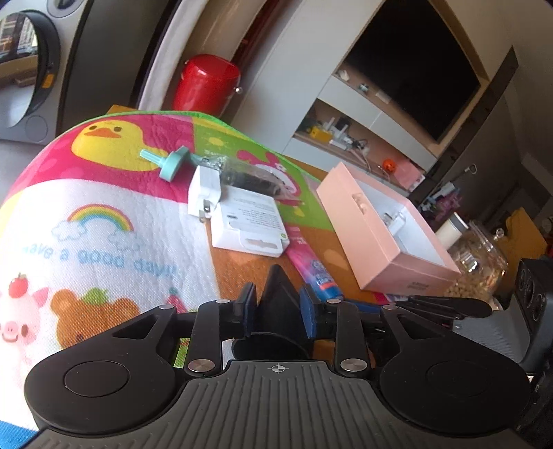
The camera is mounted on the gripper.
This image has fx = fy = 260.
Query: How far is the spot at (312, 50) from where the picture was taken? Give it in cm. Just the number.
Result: 133.1
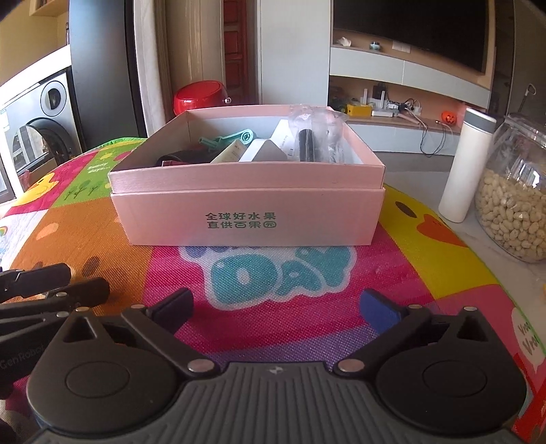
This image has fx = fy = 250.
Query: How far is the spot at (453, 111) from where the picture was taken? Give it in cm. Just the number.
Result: 182.7
